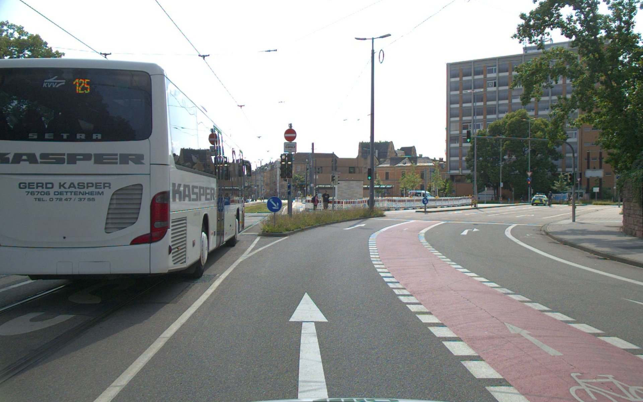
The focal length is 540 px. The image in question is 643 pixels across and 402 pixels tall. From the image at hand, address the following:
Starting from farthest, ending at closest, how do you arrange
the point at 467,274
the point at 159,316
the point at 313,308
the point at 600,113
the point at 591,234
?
the point at 600,113 > the point at 591,234 > the point at 467,274 > the point at 313,308 > the point at 159,316

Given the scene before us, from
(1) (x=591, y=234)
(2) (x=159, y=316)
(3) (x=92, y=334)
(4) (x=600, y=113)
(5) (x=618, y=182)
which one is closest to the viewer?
(3) (x=92, y=334)

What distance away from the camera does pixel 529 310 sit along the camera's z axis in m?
7.69

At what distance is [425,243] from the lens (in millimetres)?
18687

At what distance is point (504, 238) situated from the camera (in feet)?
72.9

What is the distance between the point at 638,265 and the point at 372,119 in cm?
2561

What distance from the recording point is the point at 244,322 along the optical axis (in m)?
6.61

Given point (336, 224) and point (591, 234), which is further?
point (336, 224)

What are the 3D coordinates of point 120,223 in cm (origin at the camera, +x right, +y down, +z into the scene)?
(-265, 32, 695)

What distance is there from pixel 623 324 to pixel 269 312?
179 inches

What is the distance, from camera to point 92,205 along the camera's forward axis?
6.89 meters

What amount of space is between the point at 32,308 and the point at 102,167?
216 cm

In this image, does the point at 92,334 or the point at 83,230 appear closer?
the point at 92,334

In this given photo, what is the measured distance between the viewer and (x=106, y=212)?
6.93m

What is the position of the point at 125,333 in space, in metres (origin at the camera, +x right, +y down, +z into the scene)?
(-2.25, 1.44, 6.05)

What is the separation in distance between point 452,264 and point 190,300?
7.29 meters

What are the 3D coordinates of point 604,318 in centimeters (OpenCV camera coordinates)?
(370, 153, 719)

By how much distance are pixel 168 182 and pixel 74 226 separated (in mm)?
1287

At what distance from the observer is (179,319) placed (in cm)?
669

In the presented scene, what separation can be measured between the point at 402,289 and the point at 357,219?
24.0m

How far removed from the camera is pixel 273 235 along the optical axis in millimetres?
20128

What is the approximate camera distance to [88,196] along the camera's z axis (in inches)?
271

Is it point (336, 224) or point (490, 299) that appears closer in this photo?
point (490, 299)
